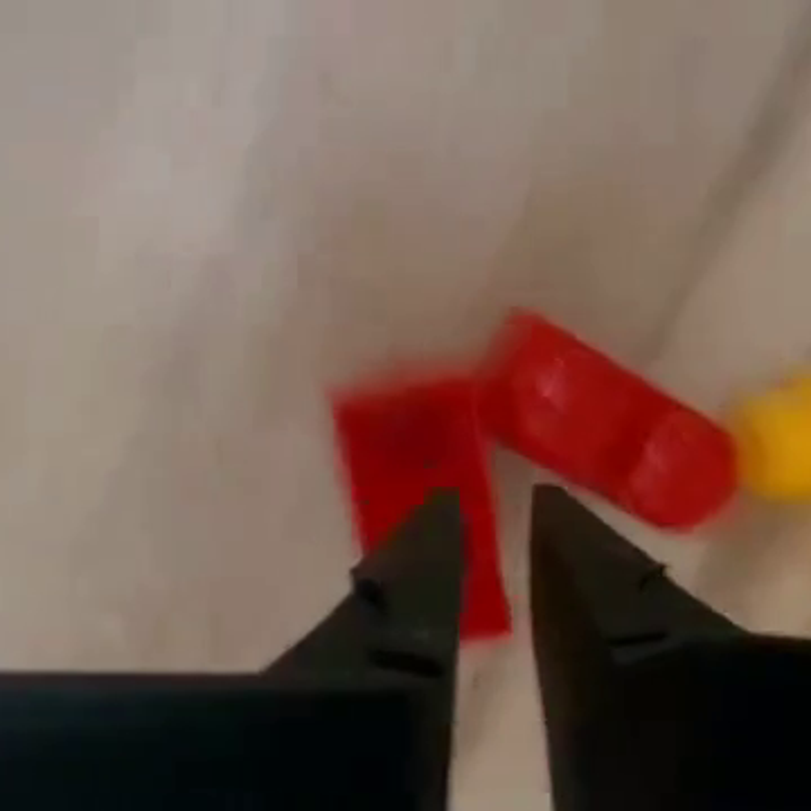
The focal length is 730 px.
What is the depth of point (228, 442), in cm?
18.7
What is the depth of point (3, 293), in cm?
17.4
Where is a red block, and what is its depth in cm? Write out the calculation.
Location: (575, 413)
Opposite edges: (489, 358), (725, 504)
Span in pixels = √((725 − 489)² + (504 − 358)²) = 278 px
Physical span ≈ 6.4 cm
Depth = focal length × physical span ÷ span in pixels = 730 × 6.4 ÷ 278 = 16.8 cm
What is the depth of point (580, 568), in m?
0.081
